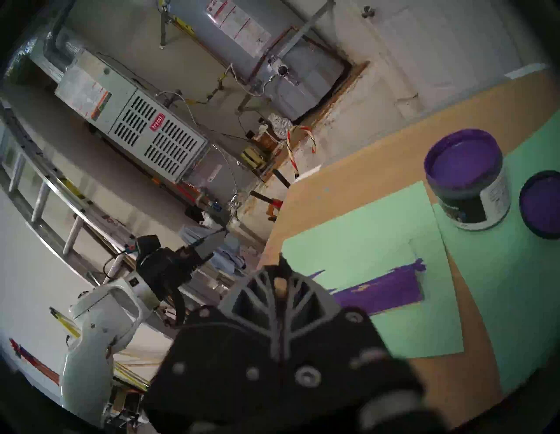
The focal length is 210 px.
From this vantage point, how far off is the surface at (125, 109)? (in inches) 44.0 in.
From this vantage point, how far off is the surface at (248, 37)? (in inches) 49.6 in.
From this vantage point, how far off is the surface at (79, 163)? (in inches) 46.3 in.
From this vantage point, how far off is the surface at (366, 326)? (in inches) 2.7 in.
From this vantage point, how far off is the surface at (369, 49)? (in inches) 50.2 in.
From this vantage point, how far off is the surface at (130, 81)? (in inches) 42.3 in.
